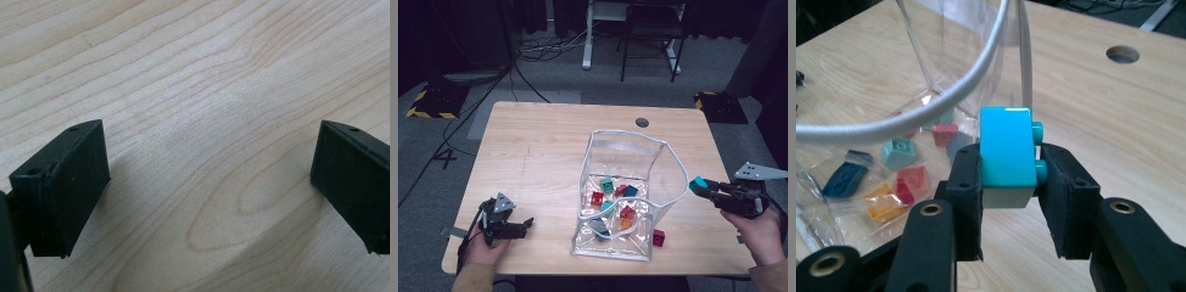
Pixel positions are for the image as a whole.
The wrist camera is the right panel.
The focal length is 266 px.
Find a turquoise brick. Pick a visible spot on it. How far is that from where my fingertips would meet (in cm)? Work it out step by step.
Where the fingertips would meet: at (1008, 161), depth ≈ 11.2 cm
Turquoise brick: at (1007, 154), depth ≈ 9.7 cm
Forward = object depth − fingertip depth = 9.7 − 11.2 = -1.5 cm
Right of the fingertips ≈ -0.2 cm
Down from the fingertips ≈ -0.4 cm
Total distance = √(forward² + right² + down²) = √((-1.5)² + (-0.2)² + (-0.4)²) = 1.6 cm
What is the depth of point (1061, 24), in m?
0.488
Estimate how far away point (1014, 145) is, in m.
0.098
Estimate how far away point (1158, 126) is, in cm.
32.4
